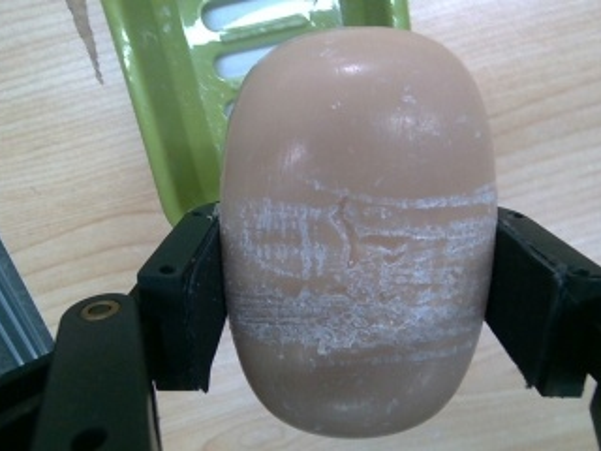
Estimate the distance between the camera and the point at (126,124).
A: 31.2 cm B: 17.0 cm C: 5.1 cm D: 9.3 cm
B: 17.0 cm
How far into the scene is the point at (218,363), counting from the camera?
A: 31.0 cm B: 47.9 cm C: 13.0 cm D: 20.1 cm
D: 20.1 cm
Looking at this photo, what's the depth of the point at (419,301)?
A: 6.9 cm B: 12.1 cm
A: 6.9 cm
Compute the norm of the vector from the point at (449,190) to the point at (126,124).
A: 6.6 cm B: 9.8 cm C: 21.8 cm D: 14.7 cm
D: 14.7 cm
Give me the depth of the point at (449,190).
A: 6.6 cm B: 11.4 cm
A: 6.6 cm
what depth is the point at (301,389) at
A: 7.5 cm B: 3.4 cm
A: 7.5 cm
